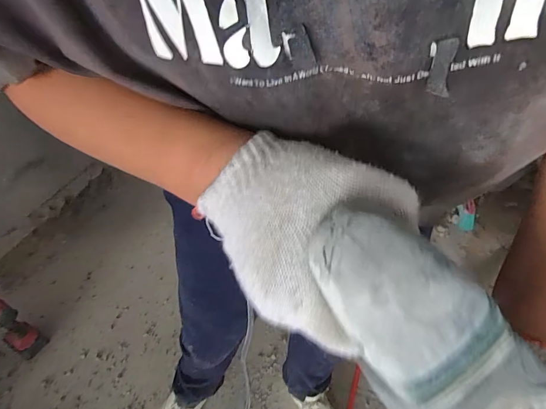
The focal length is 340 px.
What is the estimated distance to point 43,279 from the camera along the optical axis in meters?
1.232

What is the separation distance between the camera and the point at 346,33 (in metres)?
0.153

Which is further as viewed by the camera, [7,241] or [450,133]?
[7,241]

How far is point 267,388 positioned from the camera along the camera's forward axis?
1.044 m

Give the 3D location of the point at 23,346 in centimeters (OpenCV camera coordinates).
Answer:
(-75.7, 43.0, 100.5)

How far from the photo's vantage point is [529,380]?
0.468 feet

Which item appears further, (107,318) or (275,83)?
(107,318)

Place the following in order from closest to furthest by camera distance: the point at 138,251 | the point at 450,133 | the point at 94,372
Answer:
the point at 450,133 → the point at 94,372 → the point at 138,251

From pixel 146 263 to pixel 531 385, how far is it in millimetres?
1387

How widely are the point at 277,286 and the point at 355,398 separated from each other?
109.1cm

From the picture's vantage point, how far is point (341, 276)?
127 mm

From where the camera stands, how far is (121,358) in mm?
1075

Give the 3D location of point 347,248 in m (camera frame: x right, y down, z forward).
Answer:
(0.028, 0.016, 0.127)

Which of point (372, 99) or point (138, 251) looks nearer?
point (372, 99)

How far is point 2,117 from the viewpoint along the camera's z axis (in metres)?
1.165

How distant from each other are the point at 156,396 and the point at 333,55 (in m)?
1.137

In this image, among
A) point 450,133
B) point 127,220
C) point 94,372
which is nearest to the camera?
point 450,133

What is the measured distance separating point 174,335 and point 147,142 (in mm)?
1085

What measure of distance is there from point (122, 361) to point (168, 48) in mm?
1157

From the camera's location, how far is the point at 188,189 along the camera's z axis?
0.206 metres

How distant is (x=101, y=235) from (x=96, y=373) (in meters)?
0.630

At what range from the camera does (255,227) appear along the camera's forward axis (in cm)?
15.9

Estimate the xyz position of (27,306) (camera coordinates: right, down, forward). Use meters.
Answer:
(-0.834, 0.345, 1.123)
